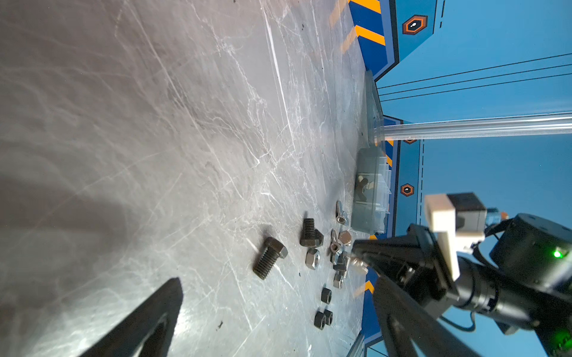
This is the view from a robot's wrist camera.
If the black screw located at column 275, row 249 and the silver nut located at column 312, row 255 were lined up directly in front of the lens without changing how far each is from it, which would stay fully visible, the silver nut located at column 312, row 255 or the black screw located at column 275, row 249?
The black screw
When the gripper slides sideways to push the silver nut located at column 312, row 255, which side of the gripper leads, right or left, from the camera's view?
Right
